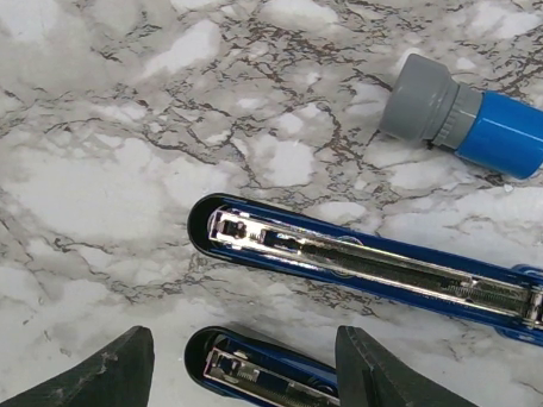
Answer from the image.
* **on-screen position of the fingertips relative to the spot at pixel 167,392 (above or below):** above
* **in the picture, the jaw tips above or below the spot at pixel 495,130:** below
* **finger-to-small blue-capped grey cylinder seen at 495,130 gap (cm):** 13
